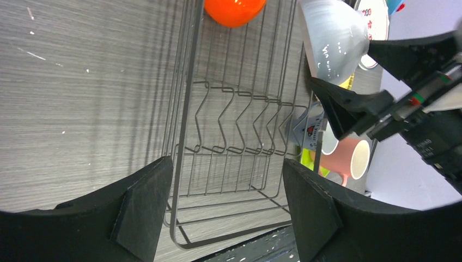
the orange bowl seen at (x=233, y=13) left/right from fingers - right: 0.7 centimetres
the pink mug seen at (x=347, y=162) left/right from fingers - right: 23.4 centimetres
